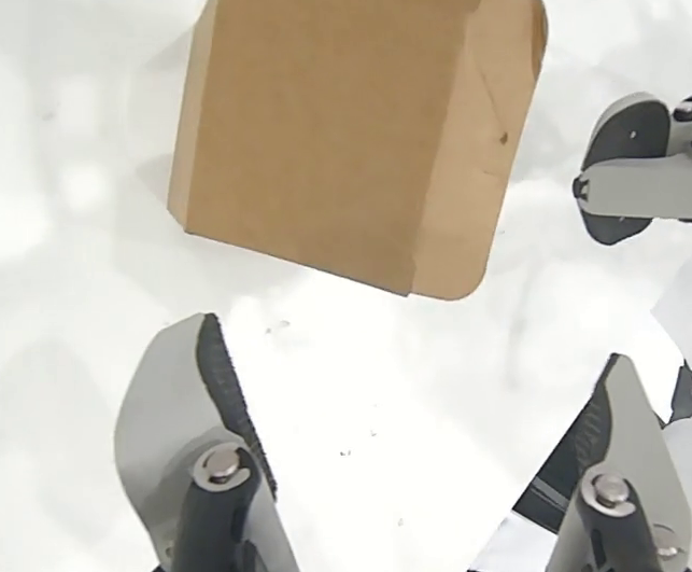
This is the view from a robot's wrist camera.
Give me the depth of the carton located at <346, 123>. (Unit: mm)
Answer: It's 151 millimeters away.
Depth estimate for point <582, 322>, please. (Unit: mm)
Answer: 356 millimeters from the camera.
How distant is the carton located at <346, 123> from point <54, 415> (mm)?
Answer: Just about 195 millimeters.
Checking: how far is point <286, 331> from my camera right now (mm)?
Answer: Somewhere near 280 millimeters.
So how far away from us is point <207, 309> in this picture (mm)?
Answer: I'd say 263 millimeters.
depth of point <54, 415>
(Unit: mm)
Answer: It's about 246 millimeters away.
